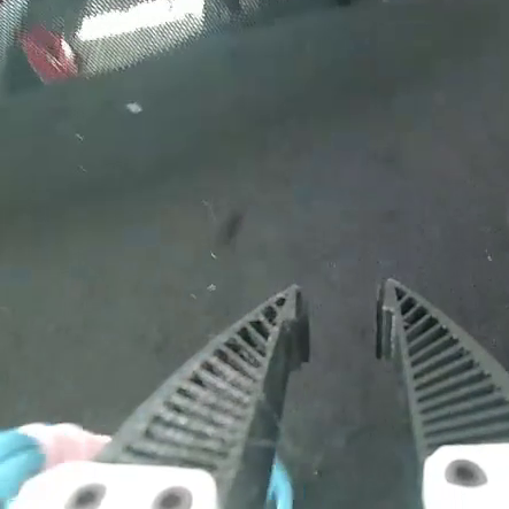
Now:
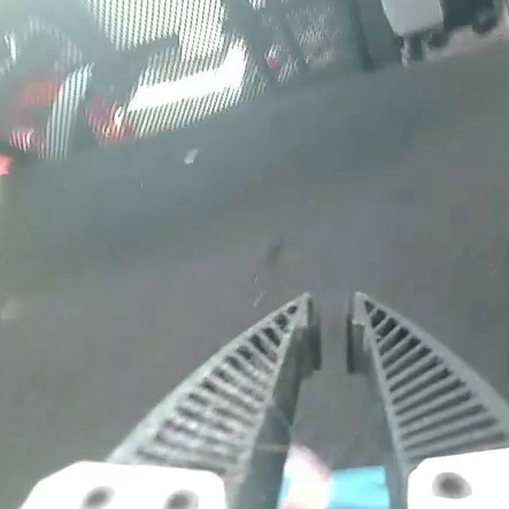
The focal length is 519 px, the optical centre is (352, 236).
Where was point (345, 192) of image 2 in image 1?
[318, 150]
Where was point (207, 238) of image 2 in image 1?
[156, 201]
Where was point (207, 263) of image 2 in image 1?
[156, 231]
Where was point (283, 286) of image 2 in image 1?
[244, 262]
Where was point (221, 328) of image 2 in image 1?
[171, 310]
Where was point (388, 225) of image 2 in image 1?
[369, 192]
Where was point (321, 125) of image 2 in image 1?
[290, 68]
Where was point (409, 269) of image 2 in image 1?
[393, 246]
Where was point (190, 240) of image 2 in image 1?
[136, 203]
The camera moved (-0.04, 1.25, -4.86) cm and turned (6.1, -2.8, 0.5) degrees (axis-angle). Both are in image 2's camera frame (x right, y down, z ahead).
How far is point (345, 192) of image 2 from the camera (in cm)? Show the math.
In image 1: (318, 150)
Lens distortion: small
Without the rotation = (318, 150) rotated by (-6.1, 2.8, -0.5) degrees = (343, 206)
Parallax in y = 206 - 192 = 14 px
Pixels from centre = 206 - 236 = -30 px
Depth = (focal length × move down - pixels from centre × move ahead) / parallax = (519 × 1.25 - (-30) × (-4.86)) / 14 = (648.75 - 145.8) / 14 = 502.95 / 14 = 35.9 cm
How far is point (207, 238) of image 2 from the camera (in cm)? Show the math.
In image 1: (156, 201)
Lens distortion: small
Without the rotation = (156, 201) rotated by (-6.1, 2.8, -0.5) degrees = (185, 258)
Parallax in x = 185 - 207 = -22 px
Pixels from centre = 185 - 352 = -167 px
Depth = (focal length × move right - pixels from centre × move ahead) / parallax = (519 × (-0.04) - (-167) × (-4.86)) / (-22) = (-20.76 - 811.62) / (-22) = -832.38 / (-22) = 37.8 cm
